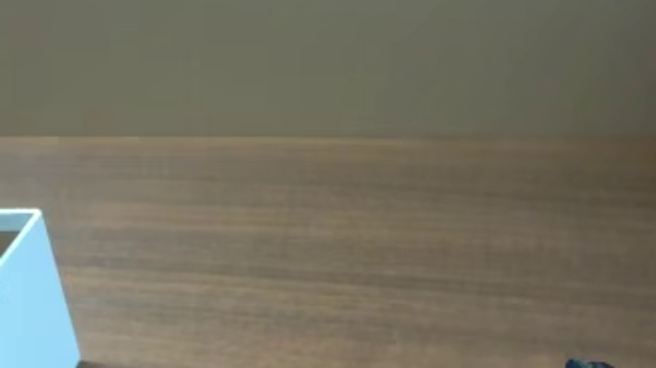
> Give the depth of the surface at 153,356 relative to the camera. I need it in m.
Approximately 0.376 m.
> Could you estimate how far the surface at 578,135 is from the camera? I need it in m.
Approximately 0.602 m.
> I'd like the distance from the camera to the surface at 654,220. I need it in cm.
Approximately 48.6 cm.
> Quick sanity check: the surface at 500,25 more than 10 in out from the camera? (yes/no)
Yes.
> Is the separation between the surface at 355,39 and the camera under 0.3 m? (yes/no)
No.
